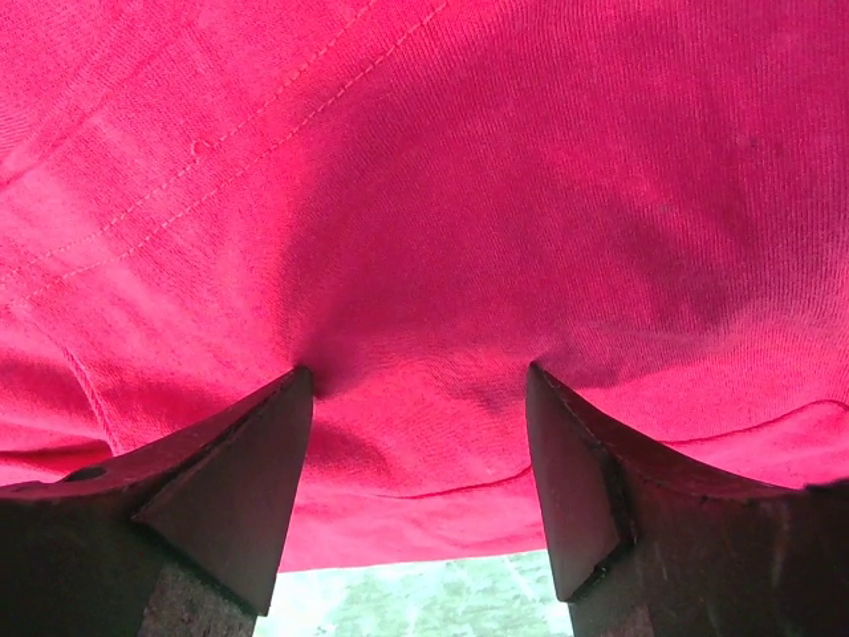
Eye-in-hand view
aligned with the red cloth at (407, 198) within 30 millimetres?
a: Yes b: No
b
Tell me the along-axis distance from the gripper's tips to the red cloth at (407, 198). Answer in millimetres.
12 millimetres
